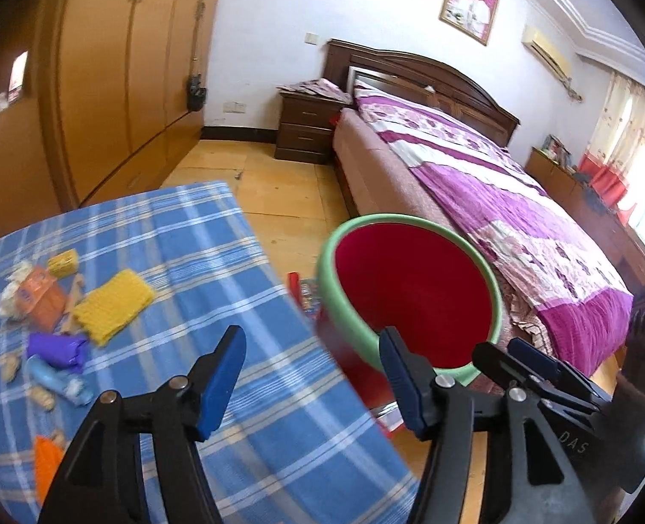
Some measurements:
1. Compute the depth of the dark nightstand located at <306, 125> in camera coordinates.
166.1 cm
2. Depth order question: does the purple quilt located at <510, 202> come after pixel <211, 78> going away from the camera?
No
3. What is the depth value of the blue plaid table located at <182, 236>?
28.9 cm
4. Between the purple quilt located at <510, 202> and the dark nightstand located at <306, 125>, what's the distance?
138.4 cm
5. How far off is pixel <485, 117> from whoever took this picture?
188.4 cm
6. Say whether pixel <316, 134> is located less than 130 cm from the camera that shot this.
No
